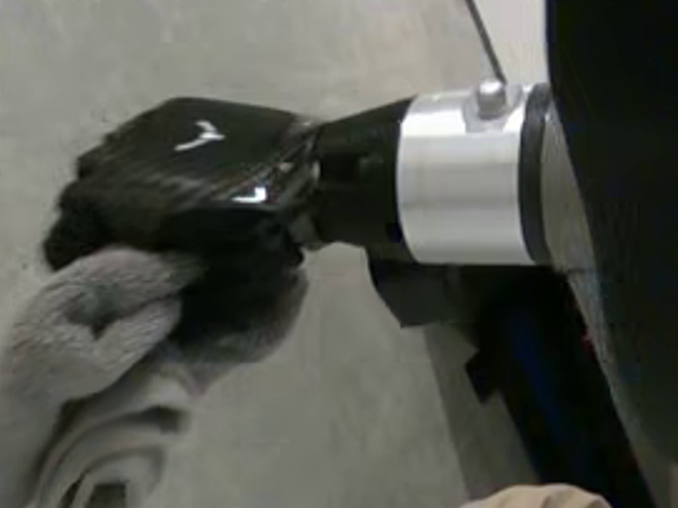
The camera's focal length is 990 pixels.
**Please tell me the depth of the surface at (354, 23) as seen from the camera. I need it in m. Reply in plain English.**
From the viewpoint of this photo, the surface at (354, 23) is 1.988 metres away.

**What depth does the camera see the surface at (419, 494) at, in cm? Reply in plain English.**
The range from the camera to the surface at (419, 494) is 155.1 centimetres.

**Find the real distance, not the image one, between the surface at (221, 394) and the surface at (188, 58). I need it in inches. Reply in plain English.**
The segment joining the surface at (221, 394) and the surface at (188, 58) has a length of 19.4 inches.

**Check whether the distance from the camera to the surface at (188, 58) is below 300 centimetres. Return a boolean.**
True

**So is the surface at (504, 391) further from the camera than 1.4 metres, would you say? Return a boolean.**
True

